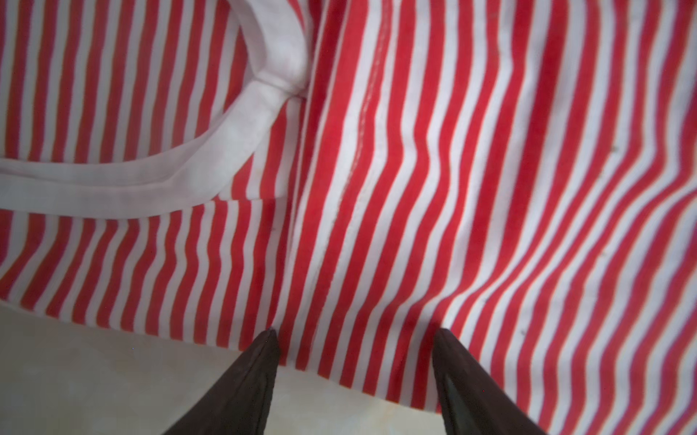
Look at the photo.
The z-distance from the camera to the surface at (322,332) is 101 millimetres.
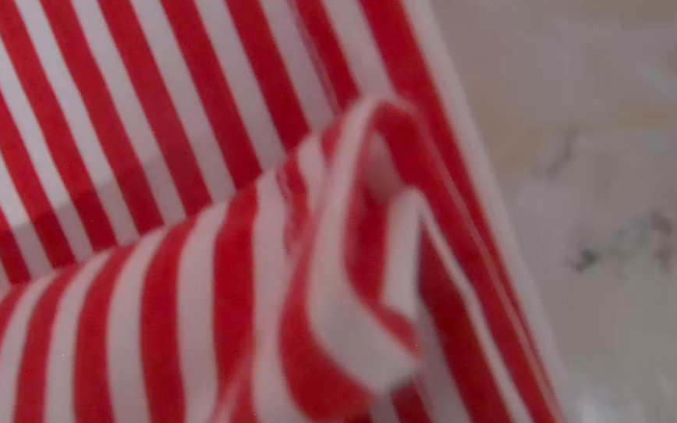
The z-distance from the camera to the surface at (596,91) is 86 millimetres.
